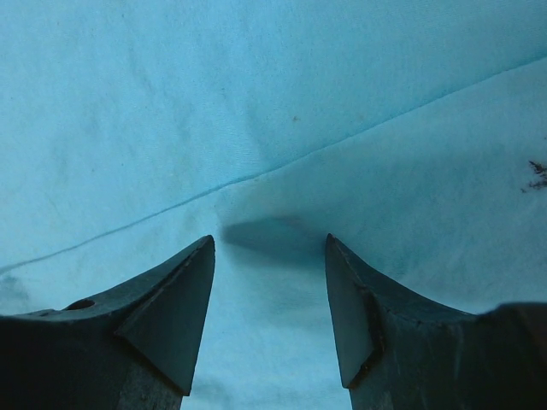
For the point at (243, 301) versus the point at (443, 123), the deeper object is the point at (243, 301).
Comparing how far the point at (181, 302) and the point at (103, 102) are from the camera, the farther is the point at (103, 102).
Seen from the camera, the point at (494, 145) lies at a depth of 12.1 centimetres.
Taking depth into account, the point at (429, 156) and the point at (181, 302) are 10.2 centimetres apart.
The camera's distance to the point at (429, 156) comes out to 12.7 centimetres.
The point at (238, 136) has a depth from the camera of 14.2 centimetres.
